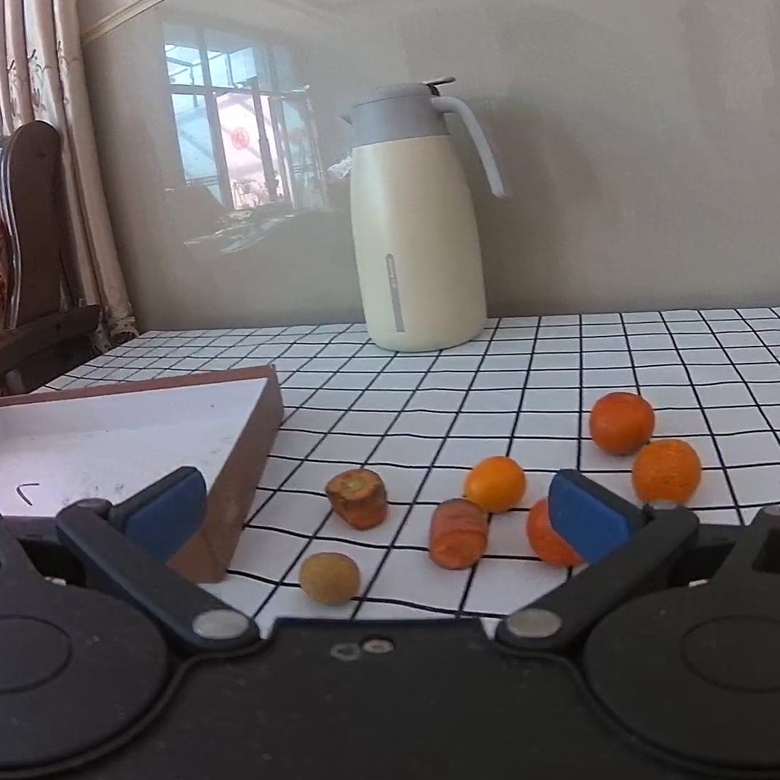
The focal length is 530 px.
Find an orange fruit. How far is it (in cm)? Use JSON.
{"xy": [497, 482], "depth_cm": 27.0}
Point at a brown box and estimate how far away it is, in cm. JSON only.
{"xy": [54, 450], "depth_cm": 42.3}
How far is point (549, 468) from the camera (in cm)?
31.1
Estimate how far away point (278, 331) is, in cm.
70.5
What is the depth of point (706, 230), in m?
0.516
